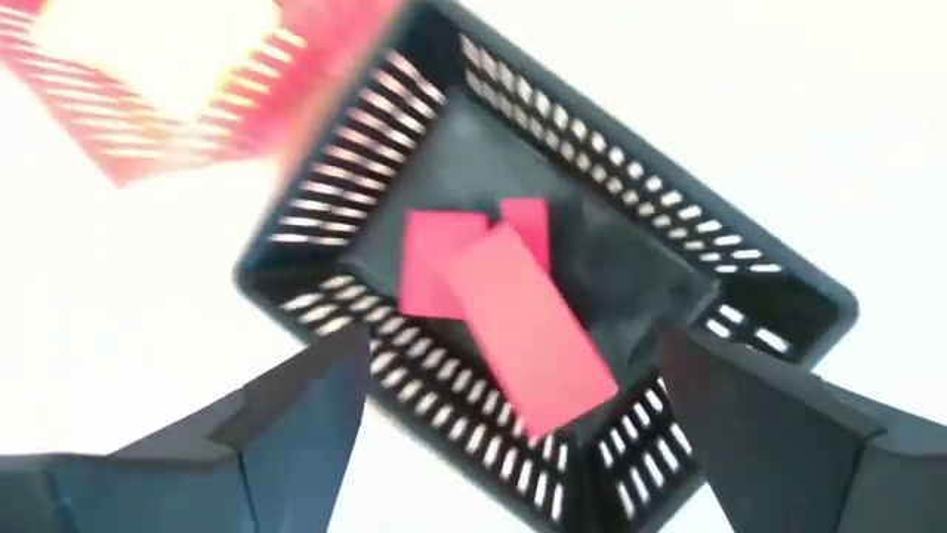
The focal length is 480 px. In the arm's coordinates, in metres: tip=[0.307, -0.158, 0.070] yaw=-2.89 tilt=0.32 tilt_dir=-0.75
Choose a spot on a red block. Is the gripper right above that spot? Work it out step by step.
Red block: pixel (540, 354)
Going straight down, the gripper lands at: (529, 314)
Gap right in the picture: about 0.003 m
Gap up in the picture: about -0.011 m
Picture right, in the arm's axes = (cos(yaw), sin(yaw)) = (cos(-2.89), sin(-2.89)) = (-0.969, -0.249)
Picture up, in the arm's axes = (-sin(yaw), cos(yaw)) = (0.249, -0.969)
Move = gap right * picture right + gap up * picture up = 0.003 * (-0.969, -0.249) + (-0.011) * (0.249, -0.969) = (-0.006, 0.010) m
New position = tip + move = (0.307, -0.158) + (-0.006, 0.010) = (0.301, -0.148) m
Length of the move = sqrt((-0.006)^2 + 0.010^2) = 0.012 m
Lined up (within 0.02 m)? 0.012 < 0.02, so yes
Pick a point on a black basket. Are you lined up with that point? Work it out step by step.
Black basket: pixel (459, 126)
Going straight down, the gripper lands at: (529, 314)
Gap right in the picture: about -0.031 m
Gap up in the picture: about 0.066 m
Picture right, in the arm's axes = (cos(yaw), sin(yaw)) = (cos(-2.89), sin(-2.89)) = (-0.969, -0.249)
Picture up, in the arm's axes = (-sin(yaw), cos(yaw)) = (0.249, -0.969)
Move = gap right * picture right + gap up * picture up = -0.031 * (-0.969, -0.249) + 0.066 * (0.249, -0.969) = (0.046, -0.056) m
New position = tip + move = (0.307, -0.158) + (0.046, -0.056) = (0.353, -0.214) m
Length of the move = sqrt(0.046^2 + (-0.056)^2) = 0.072 m
Lined up (within 0.02 m)? 0.072 >= 0.02, so no
